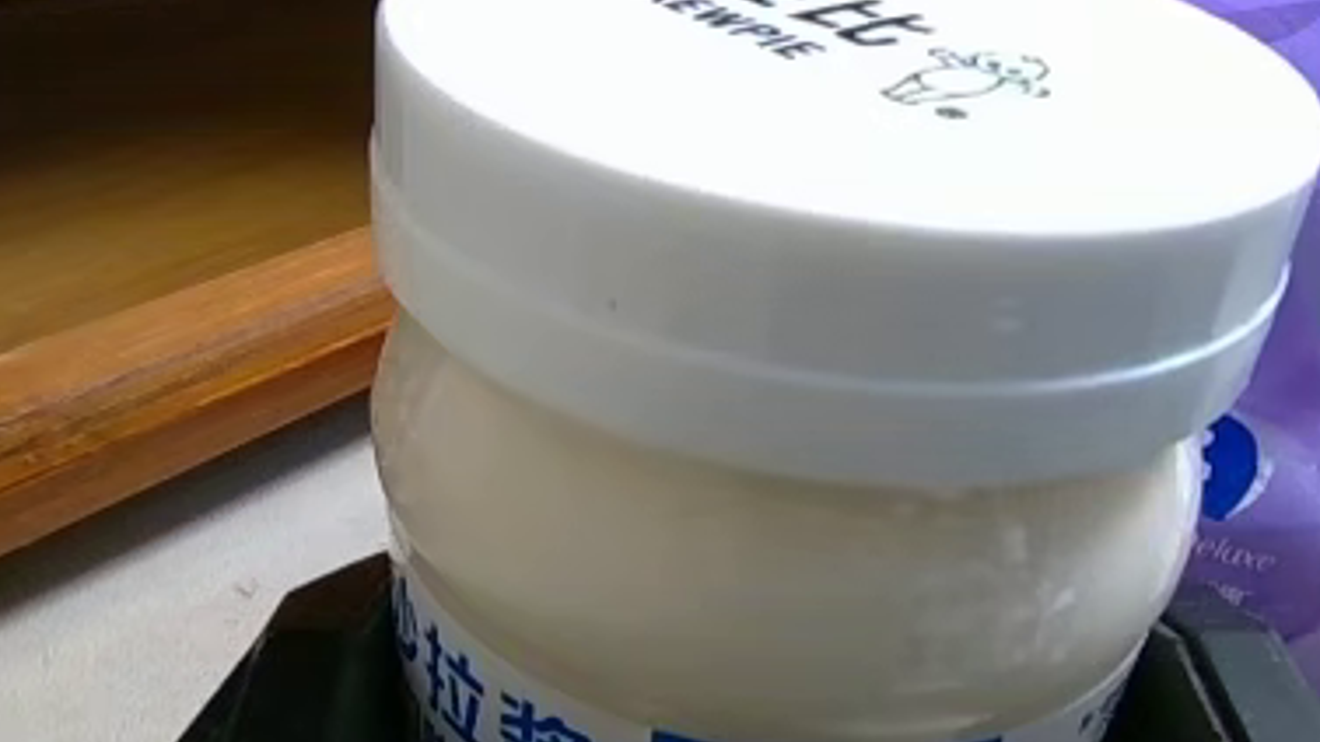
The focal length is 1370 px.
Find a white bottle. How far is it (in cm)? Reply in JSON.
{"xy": [835, 257], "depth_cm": 5.8}
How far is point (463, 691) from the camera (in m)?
0.081
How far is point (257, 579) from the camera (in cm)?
18.7
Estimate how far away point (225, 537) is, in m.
0.193
